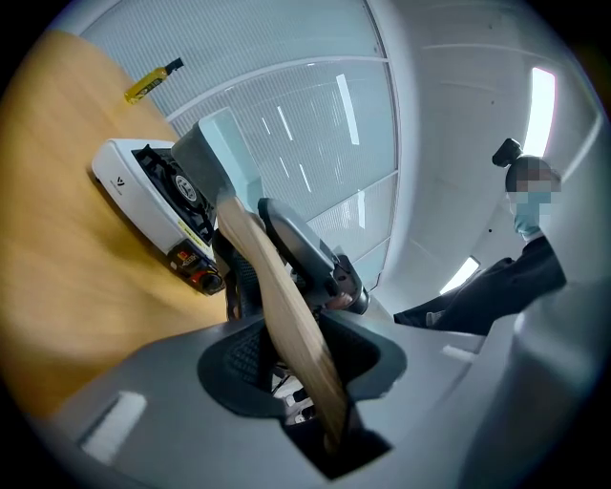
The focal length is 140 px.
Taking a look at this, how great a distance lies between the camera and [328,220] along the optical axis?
4.384ft

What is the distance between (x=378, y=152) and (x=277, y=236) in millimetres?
1472

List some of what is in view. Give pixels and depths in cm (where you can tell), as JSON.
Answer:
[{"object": "pan", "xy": [215, 154]}, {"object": "person", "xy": [516, 278]}, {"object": "handle", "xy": [278, 307], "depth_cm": 8.4}]

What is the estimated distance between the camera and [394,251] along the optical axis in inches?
98.56

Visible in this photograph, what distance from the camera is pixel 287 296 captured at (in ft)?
0.28

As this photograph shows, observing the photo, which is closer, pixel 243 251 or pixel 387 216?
pixel 243 251

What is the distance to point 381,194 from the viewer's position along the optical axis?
1443mm

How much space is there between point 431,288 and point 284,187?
329.1cm

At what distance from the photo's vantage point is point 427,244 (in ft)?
6.78

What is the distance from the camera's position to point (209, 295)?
0.27m

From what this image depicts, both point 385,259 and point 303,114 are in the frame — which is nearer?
point 303,114

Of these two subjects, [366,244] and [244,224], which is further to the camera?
[366,244]

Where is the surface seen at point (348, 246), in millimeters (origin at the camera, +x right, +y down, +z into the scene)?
(545, 43, 1746)

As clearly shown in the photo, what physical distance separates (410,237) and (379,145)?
197.7 centimetres

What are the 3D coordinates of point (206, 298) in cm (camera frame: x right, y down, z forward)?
(-20.9, 11.7, 26.1)

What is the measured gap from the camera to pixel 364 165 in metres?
1.13

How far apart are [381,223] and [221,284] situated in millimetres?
1942

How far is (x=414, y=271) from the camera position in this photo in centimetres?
256.3
